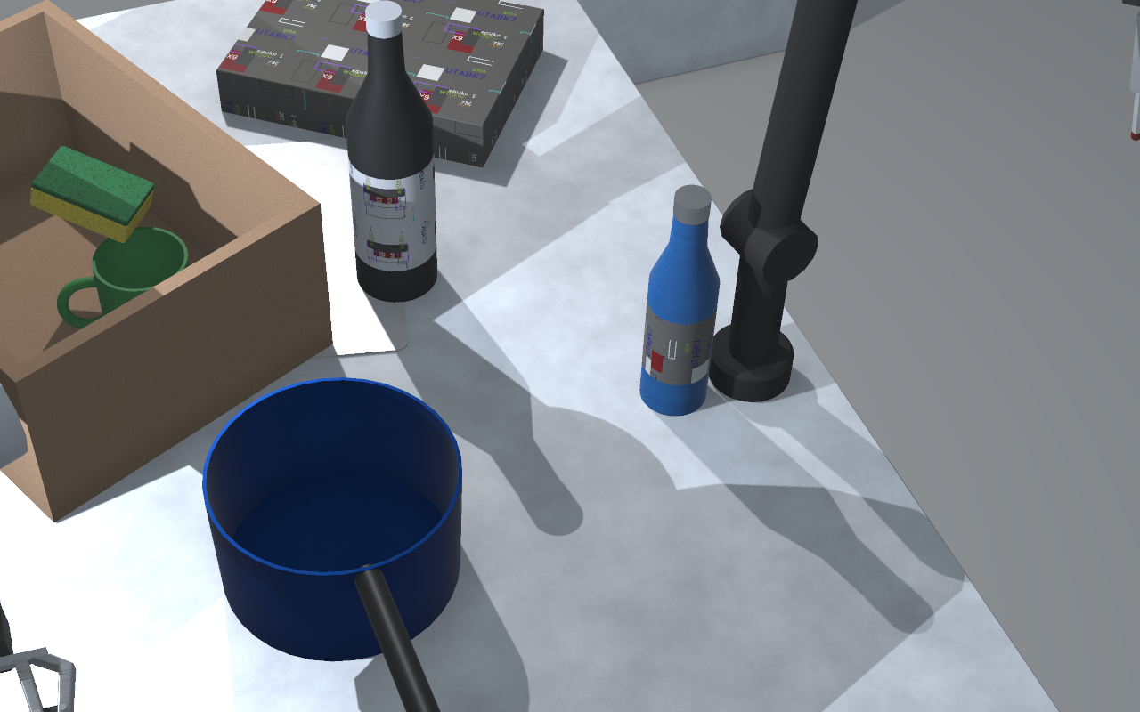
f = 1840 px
Input: the sponge located at [92, 194] vs the box located at [443, 59], which is further away
Output: the box
Input: distance from camera to the bottle located at [391, 169]?
Output: 1.60 meters
Input: Distance of the sponge located at [92, 194] relative to the bottle located at [391, 169]?
Output: 0.27 meters
